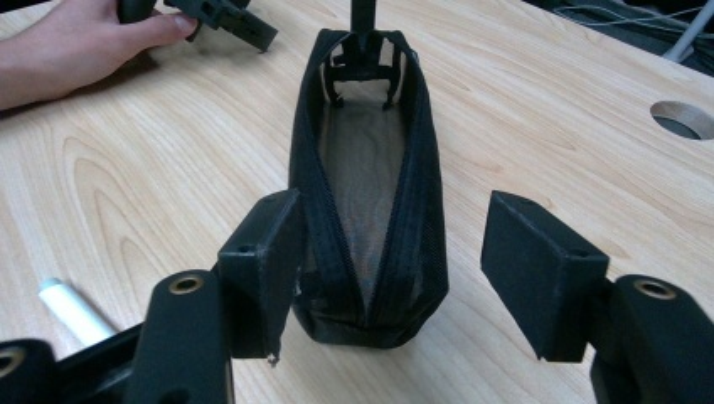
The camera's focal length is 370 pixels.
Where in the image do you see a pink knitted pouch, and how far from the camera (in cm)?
no pink knitted pouch visible
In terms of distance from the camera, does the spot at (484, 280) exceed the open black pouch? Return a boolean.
false
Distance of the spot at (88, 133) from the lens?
27.9 centimetres
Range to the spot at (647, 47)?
153.6 centimetres
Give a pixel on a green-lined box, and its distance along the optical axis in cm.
not found
